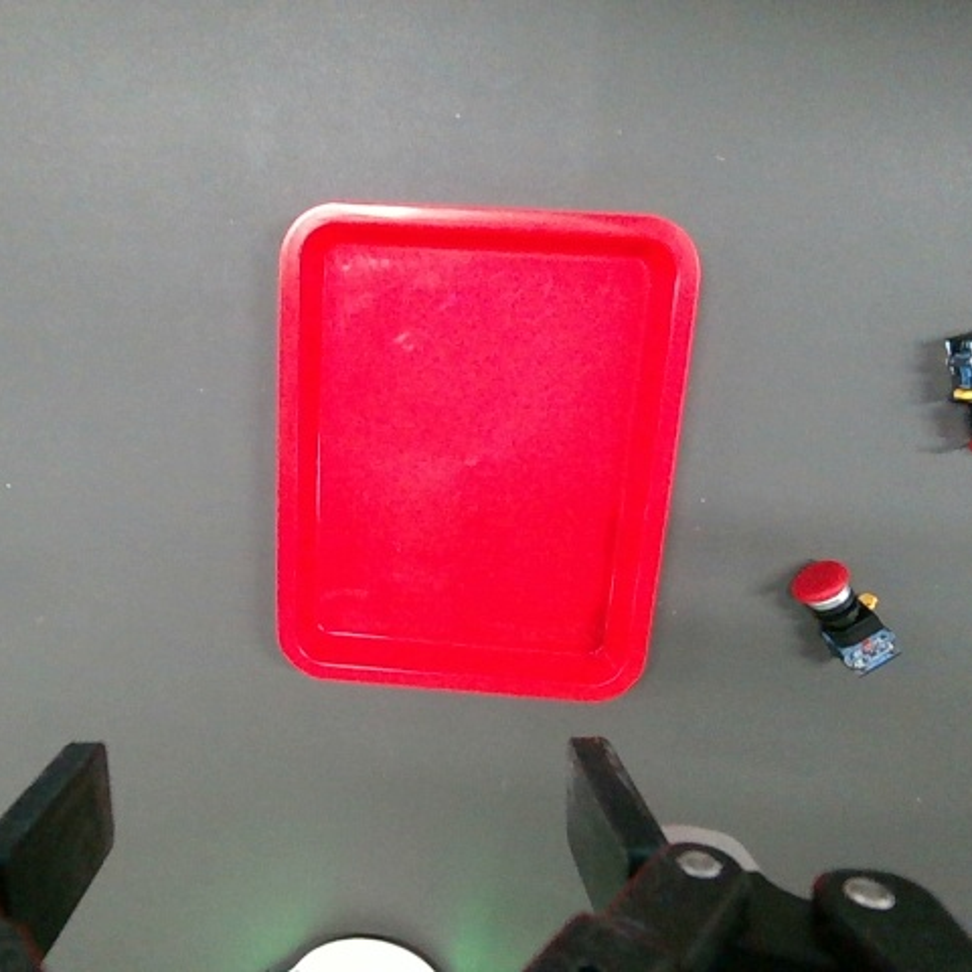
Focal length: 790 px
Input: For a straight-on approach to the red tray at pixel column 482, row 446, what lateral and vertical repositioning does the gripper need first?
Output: Correction is 7.4 centimetres to the right and 6.2 centimetres up.
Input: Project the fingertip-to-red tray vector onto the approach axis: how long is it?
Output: 39.8 centimetres forward.
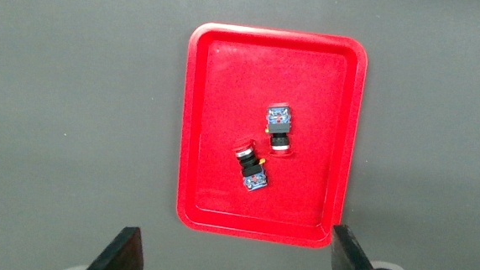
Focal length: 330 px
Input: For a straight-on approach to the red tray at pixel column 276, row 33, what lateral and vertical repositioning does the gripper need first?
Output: Correction is 3.6 centimetres to the right and 16.9 centimetres up.
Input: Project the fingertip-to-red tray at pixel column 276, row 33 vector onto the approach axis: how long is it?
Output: 33.3 centimetres forward.
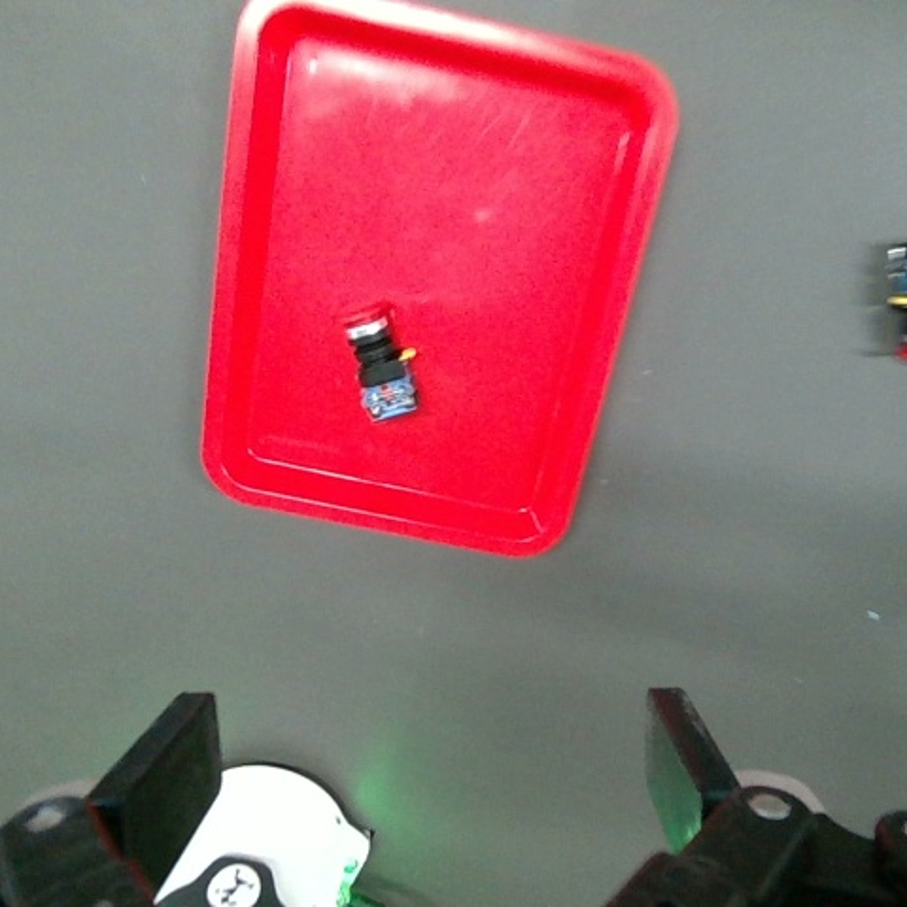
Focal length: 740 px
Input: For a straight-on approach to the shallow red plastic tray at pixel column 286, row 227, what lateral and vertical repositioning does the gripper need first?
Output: Correction is 12.2 centimetres to the left and 19.0 centimetres up.
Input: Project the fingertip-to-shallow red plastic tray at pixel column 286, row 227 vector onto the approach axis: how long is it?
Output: 34.4 centimetres forward.
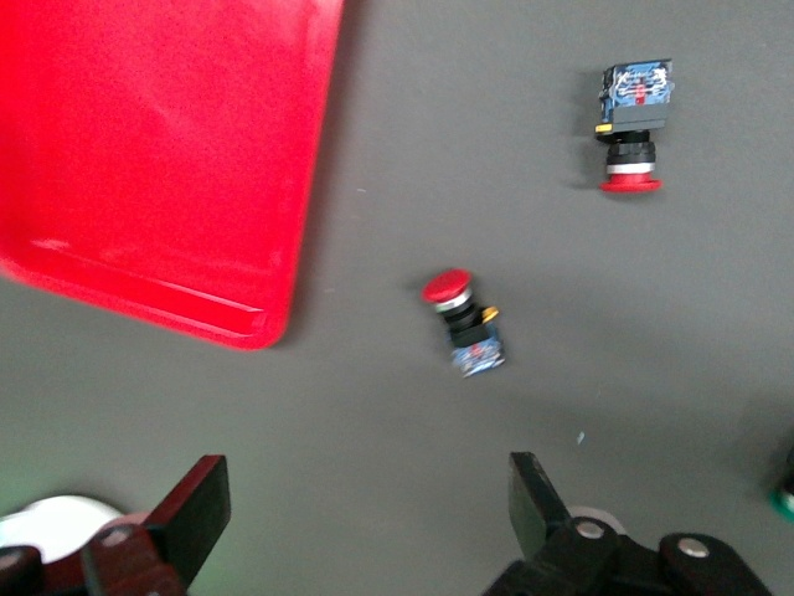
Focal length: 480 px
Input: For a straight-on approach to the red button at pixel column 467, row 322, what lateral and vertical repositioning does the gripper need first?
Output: Correction is 5.9 centimetres to the right and 3.1 centimetres up.
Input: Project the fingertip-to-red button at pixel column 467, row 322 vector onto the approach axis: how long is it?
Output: 19.9 centimetres forward.
